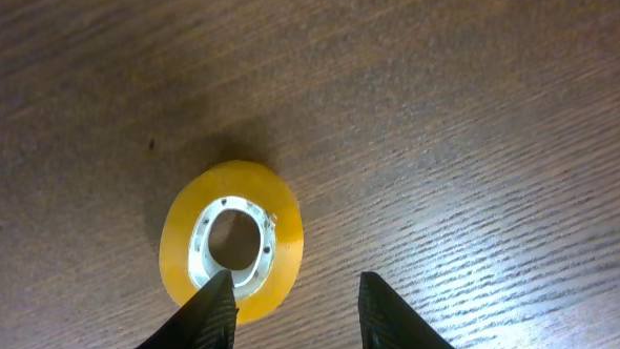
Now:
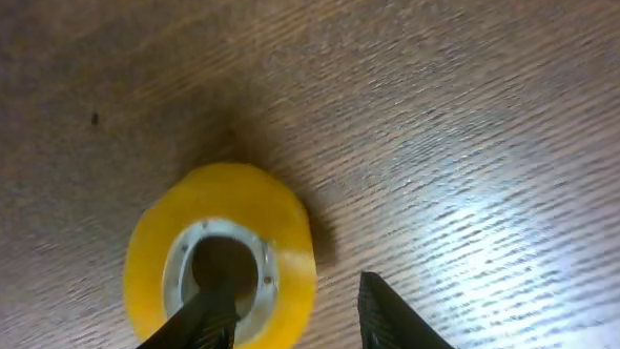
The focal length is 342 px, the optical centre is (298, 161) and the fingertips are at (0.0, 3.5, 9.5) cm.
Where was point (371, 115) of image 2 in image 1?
[351, 151]
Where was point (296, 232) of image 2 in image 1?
[292, 215]
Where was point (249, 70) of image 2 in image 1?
[266, 116]
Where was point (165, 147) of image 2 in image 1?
[201, 168]
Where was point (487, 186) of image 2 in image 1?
[436, 207]
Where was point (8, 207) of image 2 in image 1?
[79, 207]
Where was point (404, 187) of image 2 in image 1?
[375, 205]
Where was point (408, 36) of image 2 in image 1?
[378, 98]
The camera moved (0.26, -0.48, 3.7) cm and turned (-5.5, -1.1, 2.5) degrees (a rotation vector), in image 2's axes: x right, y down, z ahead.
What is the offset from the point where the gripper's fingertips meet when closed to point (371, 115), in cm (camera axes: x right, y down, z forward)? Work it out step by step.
In image 1: (351, 151)
Lens distortion: small
Corrected for the turn = (351, 151) rotated by (5.5, 1.1, -2.5) degrees = (357, 115)
Parallax in x = 357 - 371 = -14 px
Pixels from centre = 357 - 298 = 59 px
Depth = (focal length × move right - pixels from centre × move ahead) / parallax = (342 × 0.26 - 59 × 3.7) / (-14) = (88.92 - 218.3) / (-14) = -129.38 / (-14) = 9.2 cm
Right of the camera = (x - centre x) × depth / focal length = (371 - 298) × 9.2 / 342 = 2.0 cm
Down from the camera = (y - centre y) × depth / focal length = (115 - 161) × 9.2 / 342 = -1.2 cm
From the fingertips = (right, down, depth) - fingertips = (2.0, -1.2, 9.2) - (0.0, 3.5, 9.5) = (2.0, -4.7, -0.3) cm
Between the fingers? no
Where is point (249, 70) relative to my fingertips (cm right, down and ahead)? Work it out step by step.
In image 1: (266, 116)
Lens distortion: small
Corrected for the turn = (266, 116) rotated by (5.5, 1.1, -2.5) degrees = (269, 84)
Parallax in x = 269 - 249 = 20 px
Pixels from centre = 269 - 298 = -29 px
Depth = (focal length × move right - pixels from centre × move ahead) / parallax = (342 × 0.26 - (-29) × 3.7) / 20 = (88.92 - (-107.3)) / 20 = 196.22 / 20 = 9.8 cm
Right of the camera = (x - centre x) × depth / focal length = (249 - 298) × 9.8 / 342 = -1.4 cm
Down from the camera = (y - centre y) × depth / focal length = (70 - 161) × 9.8 / 342 = -2.6 cm
From the fingertips = (right, down, depth) - fingertips = (-1.4, -2.6, 9.8) - (0.0, 3.5, 9.5) = (-1.4, -6.1, 0.3) cm
Between the fingers? no
